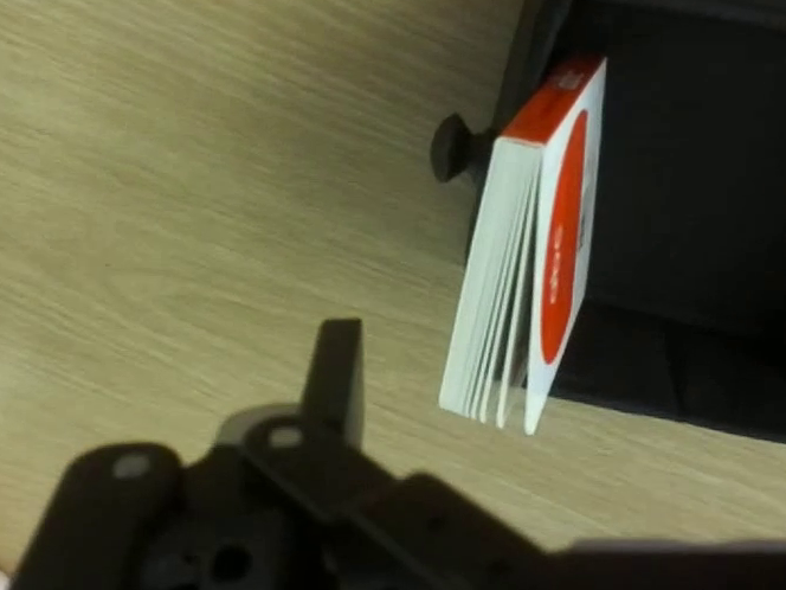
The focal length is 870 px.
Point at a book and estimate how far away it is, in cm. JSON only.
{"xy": [529, 244], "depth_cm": 23.1}
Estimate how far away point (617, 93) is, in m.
0.310
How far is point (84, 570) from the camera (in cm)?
8.9
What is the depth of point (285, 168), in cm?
33.8
